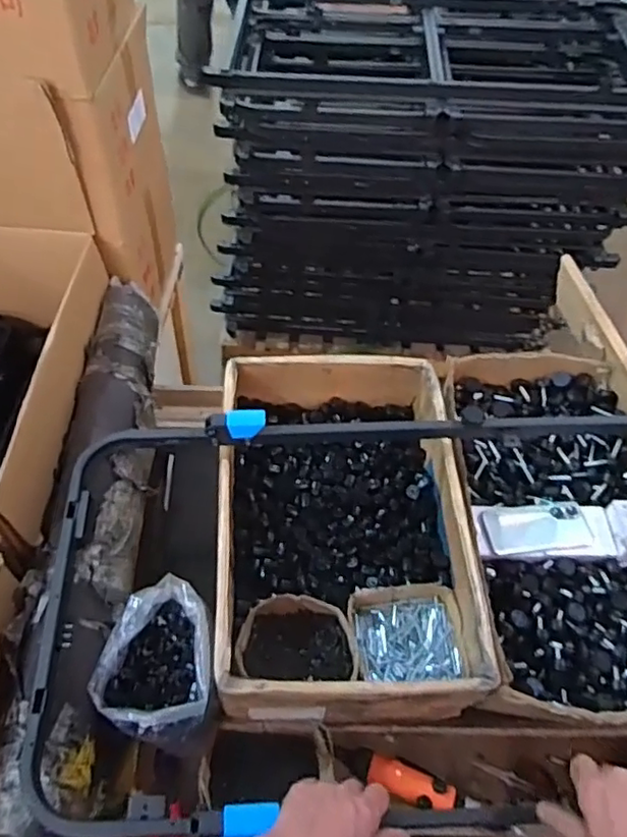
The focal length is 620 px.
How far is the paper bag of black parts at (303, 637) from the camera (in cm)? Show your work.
Edges: (233, 654), (358, 655)
Real span ≈ 18.0 cm
Apparent span = √((358 - 233)² + (655 - 654)²) = 125 px
Depth = focal length · real span / apparent span = 620 · 18.0 / 125 = 89.3 cm
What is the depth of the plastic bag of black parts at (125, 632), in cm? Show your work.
Edges: (164, 576), (164, 748)
Real span ≈ 22.9 cm
Apparent span = 748 - 576 = 172 px
Depth = focal length · real span / apparent span = 620 · 22.9 / 172 = 82.5 cm
